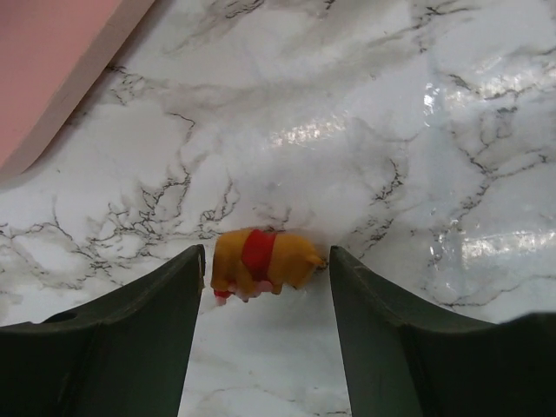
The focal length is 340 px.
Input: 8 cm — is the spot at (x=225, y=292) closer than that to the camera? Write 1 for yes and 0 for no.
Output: 0
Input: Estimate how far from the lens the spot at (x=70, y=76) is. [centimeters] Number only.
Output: 15.3
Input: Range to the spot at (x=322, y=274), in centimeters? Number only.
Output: 16.6
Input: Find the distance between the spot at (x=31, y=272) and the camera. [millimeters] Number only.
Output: 216
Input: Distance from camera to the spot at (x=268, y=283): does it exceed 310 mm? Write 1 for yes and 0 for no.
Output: 0
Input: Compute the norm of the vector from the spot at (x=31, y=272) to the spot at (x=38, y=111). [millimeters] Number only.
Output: 113
